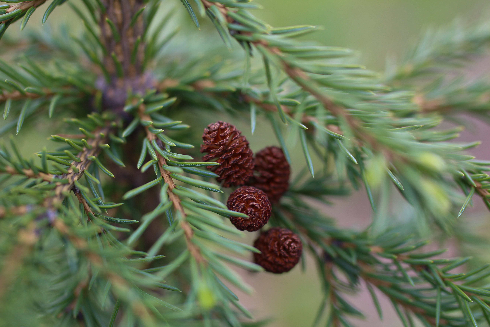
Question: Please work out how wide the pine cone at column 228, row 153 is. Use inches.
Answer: about 0.6 inches

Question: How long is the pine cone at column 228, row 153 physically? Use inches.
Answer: about 0.8 inches

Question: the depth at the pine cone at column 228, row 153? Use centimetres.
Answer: about 11.3 centimetres

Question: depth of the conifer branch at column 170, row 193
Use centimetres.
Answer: about 10.1 centimetres

